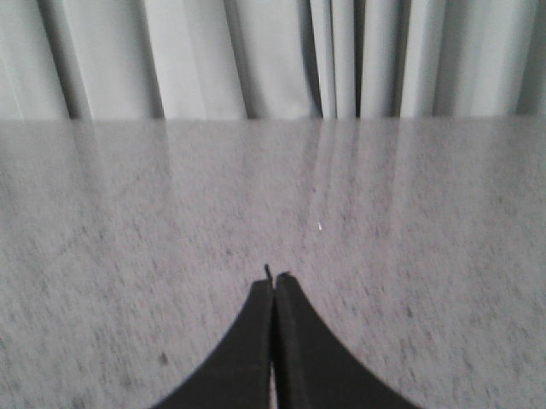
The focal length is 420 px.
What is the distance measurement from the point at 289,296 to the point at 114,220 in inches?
11.07

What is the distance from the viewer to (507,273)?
0.260 metres

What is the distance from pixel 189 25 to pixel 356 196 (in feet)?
1.241

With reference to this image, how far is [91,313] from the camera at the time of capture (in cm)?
24.2

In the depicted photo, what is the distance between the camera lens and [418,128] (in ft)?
1.789

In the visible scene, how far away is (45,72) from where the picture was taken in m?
0.646

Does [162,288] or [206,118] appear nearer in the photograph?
[162,288]

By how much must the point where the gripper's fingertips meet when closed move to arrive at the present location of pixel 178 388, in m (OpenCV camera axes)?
(-0.016, -0.001, -0.050)

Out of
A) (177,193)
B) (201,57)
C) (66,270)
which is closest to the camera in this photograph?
(66,270)

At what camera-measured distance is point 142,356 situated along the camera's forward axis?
21.2 centimetres

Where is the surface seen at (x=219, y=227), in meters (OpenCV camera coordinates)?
(-0.044, 0.025, 0.327)

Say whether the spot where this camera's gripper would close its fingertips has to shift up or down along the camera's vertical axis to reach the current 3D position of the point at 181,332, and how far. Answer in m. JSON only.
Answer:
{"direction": "down", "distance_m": 0.042}

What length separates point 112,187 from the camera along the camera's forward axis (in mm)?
407

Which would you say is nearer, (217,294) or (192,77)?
(217,294)

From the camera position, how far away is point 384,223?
1.060 feet

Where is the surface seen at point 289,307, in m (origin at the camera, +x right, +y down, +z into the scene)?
(0.003, 0.025, 0.094)

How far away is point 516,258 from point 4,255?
0.353 m

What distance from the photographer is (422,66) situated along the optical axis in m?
0.568

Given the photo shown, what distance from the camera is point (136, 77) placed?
65.0cm

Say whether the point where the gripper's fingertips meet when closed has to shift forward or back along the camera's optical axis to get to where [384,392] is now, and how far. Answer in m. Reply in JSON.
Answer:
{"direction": "back", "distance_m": 0.053}

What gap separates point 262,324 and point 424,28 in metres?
0.559

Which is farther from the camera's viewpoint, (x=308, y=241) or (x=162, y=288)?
(x=308, y=241)

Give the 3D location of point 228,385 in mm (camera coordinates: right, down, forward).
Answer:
(-8, 30, 67)

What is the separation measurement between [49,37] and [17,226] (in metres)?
0.424

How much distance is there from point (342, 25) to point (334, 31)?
12mm

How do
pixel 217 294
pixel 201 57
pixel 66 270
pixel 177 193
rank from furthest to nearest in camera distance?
pixel 201 57 → pixel 177 193 → pixel 66 270 → pixel 217 294

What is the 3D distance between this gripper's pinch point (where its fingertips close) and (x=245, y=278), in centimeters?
15.2
